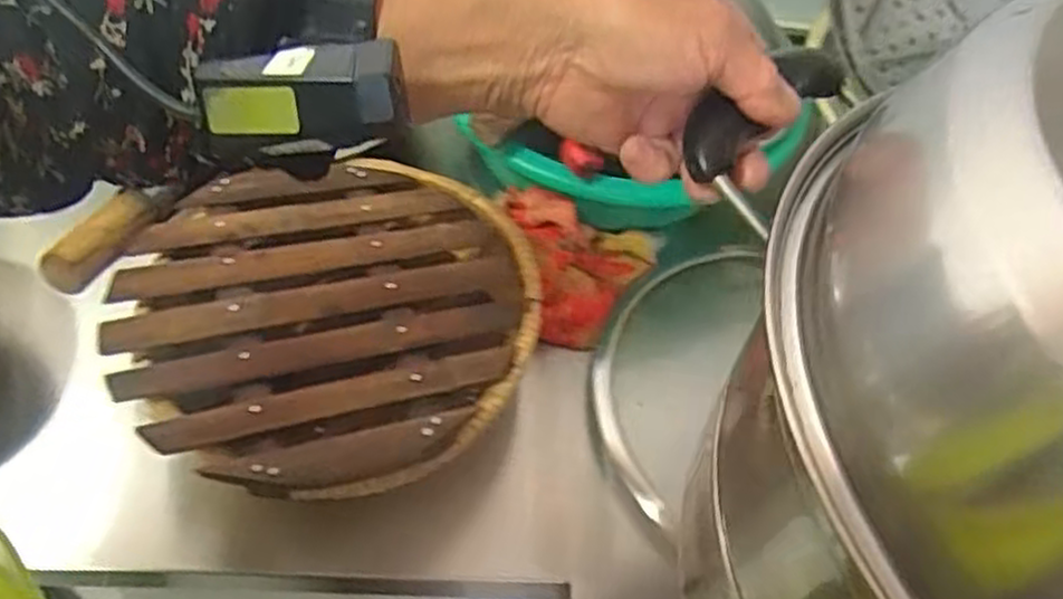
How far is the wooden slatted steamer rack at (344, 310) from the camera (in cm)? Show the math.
Edges: (97, 328), (537, 328)
Physical size ~ 30.5 cm
Size in pixels = 537 - 97 = 440 px
Focal length ~ 830 px
Depth = focal length * physical size / size in pixels = 830 * 30.5 / 440 = 57.5 cm
